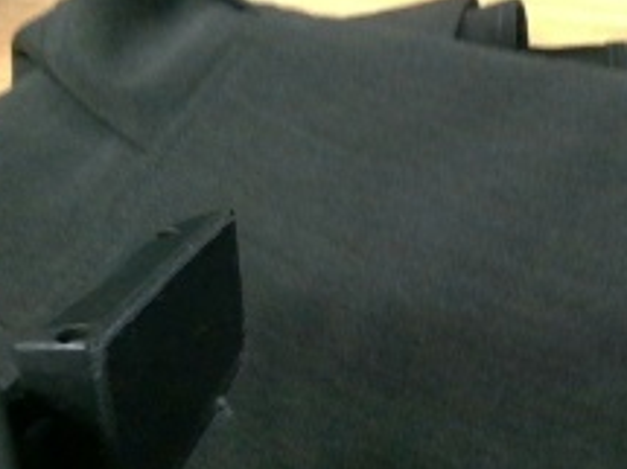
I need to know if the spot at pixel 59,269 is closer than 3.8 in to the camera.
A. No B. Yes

A

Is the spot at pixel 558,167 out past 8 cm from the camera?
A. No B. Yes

B

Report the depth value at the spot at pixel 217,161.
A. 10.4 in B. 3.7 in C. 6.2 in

C

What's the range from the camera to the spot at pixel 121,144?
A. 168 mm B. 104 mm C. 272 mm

A

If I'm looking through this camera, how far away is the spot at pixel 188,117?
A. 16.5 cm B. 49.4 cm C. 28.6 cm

A

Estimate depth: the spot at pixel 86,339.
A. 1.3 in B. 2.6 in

B

